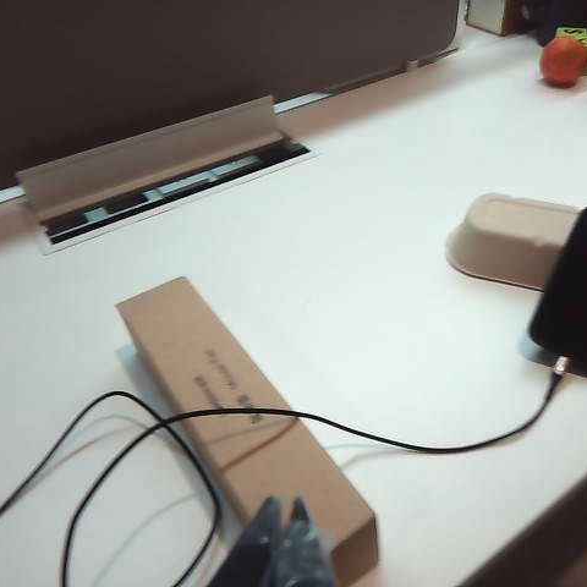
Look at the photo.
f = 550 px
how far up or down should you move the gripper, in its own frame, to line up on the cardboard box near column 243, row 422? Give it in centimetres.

down: 19.2

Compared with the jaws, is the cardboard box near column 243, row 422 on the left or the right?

left

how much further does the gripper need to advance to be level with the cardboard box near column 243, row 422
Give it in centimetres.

23.7

